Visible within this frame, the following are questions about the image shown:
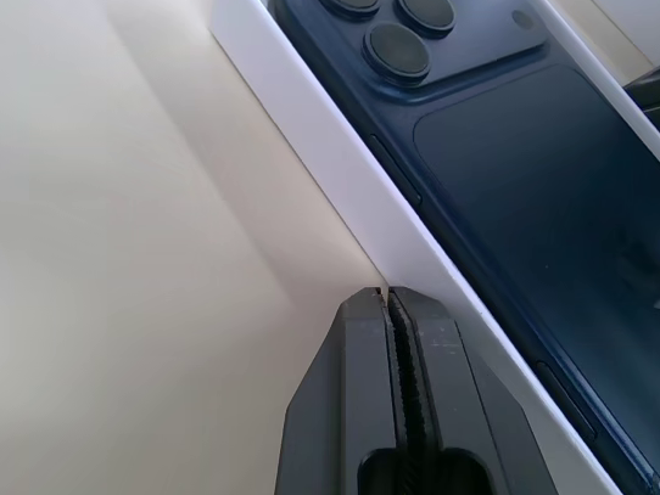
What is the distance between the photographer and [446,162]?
9.5 cm

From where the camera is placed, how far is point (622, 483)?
7.9 centimetres

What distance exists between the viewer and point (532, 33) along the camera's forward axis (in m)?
0.12

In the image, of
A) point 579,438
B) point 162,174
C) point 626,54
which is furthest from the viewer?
point 626,54

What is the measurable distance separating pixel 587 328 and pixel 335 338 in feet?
0.16

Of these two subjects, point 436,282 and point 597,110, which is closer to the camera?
point 436,282

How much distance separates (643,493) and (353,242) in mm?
72

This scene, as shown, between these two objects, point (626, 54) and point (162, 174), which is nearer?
point (162, 174)

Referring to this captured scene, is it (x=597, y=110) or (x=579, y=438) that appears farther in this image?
(x=597, y=110)

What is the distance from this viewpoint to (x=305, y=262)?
106mm

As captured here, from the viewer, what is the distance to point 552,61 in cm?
12.1

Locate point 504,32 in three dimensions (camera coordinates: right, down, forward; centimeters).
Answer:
(4.3, -5.3, 11.9)

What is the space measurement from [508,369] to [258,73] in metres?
0.08

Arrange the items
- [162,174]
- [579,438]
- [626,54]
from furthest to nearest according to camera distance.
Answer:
[626,54], [162,174], [579,438]

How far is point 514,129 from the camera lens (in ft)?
0.35

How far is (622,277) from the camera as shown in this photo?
9.8 cm

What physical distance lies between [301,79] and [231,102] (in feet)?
0.08

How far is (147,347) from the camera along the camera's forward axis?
0.286ft

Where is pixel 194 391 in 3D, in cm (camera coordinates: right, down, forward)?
(-2.4, 2.6, 8.7)

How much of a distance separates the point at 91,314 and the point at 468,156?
0.256 ft

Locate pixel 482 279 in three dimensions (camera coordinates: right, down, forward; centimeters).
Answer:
(2.8, 0.6, 8.8)

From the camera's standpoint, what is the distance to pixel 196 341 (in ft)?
0.30

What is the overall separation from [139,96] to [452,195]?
7.2 centimetres
